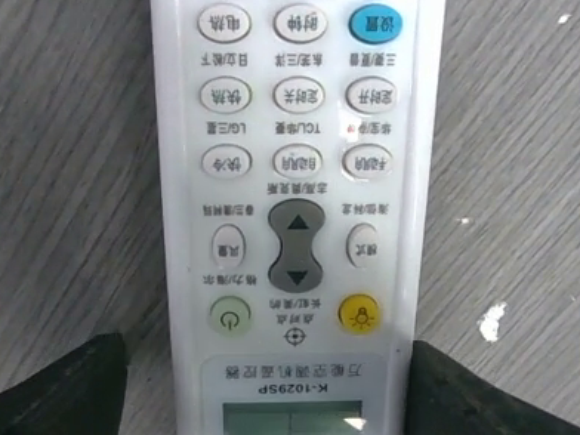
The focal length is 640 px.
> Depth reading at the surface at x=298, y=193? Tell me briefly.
Roughly 11.6 cm.
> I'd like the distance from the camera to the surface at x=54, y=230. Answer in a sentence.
The depth is 13.8 cm.
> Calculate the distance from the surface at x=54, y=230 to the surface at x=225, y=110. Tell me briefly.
5.4 cm
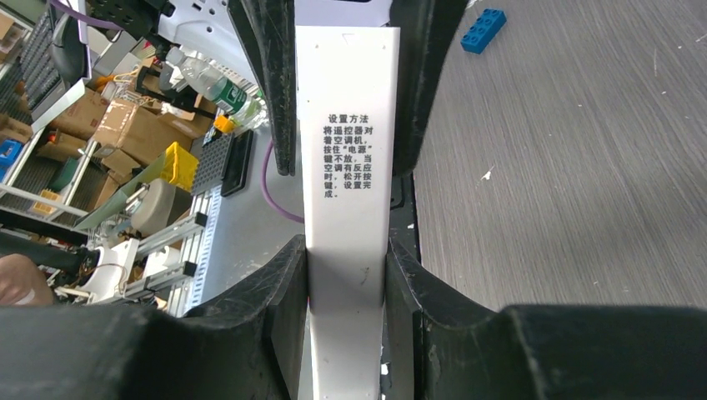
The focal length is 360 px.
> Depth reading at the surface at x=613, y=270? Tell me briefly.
Roughly 33.0 cm.
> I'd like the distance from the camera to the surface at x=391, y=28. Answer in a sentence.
The depth is 9.8 cm.
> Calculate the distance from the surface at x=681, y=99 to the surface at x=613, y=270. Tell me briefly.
18.7 cm
